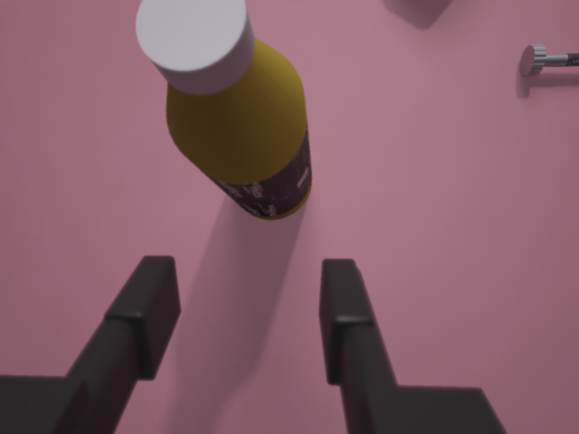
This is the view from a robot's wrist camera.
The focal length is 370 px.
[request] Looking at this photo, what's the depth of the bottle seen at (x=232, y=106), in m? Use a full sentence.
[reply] Measured from the camera, the bottle seen at (x=232, y=106) is 0.117 m away.
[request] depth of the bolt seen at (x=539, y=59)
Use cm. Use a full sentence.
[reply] The depth of the bolt seen at (x=539, y=59) is 23.9 cm.
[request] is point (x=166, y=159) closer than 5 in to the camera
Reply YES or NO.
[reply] NO
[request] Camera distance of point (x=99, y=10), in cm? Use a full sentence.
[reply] Point (x=99, y=10) lies at roughly 29.5 cm from the camera.
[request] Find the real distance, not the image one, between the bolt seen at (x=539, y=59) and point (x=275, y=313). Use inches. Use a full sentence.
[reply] The distance from the bolt seen at (x=539, y=59) to point (x=275, y=313) is 9.0 in.
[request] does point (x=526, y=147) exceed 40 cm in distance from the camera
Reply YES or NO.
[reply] NO
